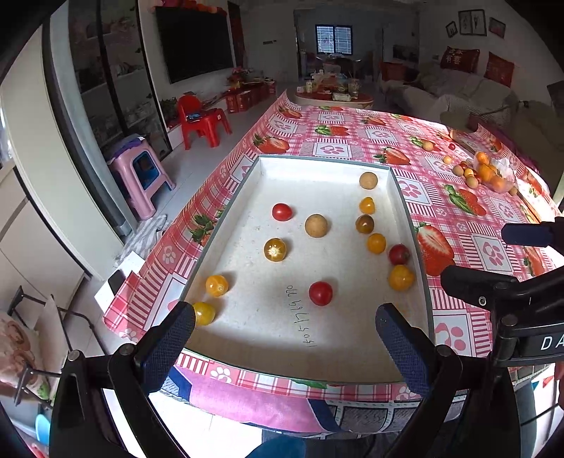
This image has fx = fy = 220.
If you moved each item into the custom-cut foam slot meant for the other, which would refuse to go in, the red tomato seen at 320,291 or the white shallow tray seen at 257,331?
the white shallow tray

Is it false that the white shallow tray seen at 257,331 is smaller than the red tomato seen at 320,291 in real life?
yes

